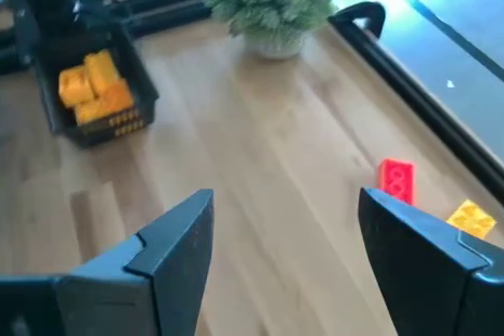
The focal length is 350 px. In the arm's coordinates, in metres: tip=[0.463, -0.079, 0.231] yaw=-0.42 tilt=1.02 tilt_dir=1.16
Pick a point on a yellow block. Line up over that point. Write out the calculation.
Yellow block: pixel (470, 216)
Spot straight below the gripper: (272, 335)
Offset right in the image ≈ 0.196 m
Offset up in the image ≈ 0.102 m
Image right, in the arm's axes = (cos(yaw), sin(yaw)) = (cos(-0.42), sin(-0.42)) = (0.913, -0.408)
Image up, in the arm's axes = (-sin(yaw), cos(yaw)) = (0.408, 0.913)
Move = offset right × image right + offset up × image up = 0.196 × (0.913, -0.408) + 0.102 × (0.408, 0.913) = (0.221, 0.013) m
Goal = tip + move = (0.463, -0.079) + (0.221, 0.013) = (0.684, -0.066) m
Length of the move = √(0.221² + 0.013²) = 0.221 m
Lined up already (within 0.02 m)? 0.221 ≥ 0.02, so no
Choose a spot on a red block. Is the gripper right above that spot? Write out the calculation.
Red block: pixel (396, 180)
Spot straight below the gripper: (272, 335)
Offset right in the image ≈ 0.130 m
Offset up in the image ≈ 0.141 m
Image right, in the arm's axes = (cos(yaw), sin(yaw)) = (cos(-0.42), sin(-0.42)) = (0.913, -0.408)
Image up, in the arm's axes = (-sin(yaw), cos(yaw)) = (0.408, 0.913)
Move = offset right × image right + offset up × image up = 0.130 × (0.913, -0.408) + 0.141 × (0.408, 0.913) = (0.176, 0.076) m
Goal = tip + move = (0.463, -0.079) + (0.176, 0.076) = (0.639, -0.003) m
Length of the move = √(0.176² + 0.076²) = 0.192 m
Lined up (within 0.02 m)? 0.192 ≥ 0.02, so no
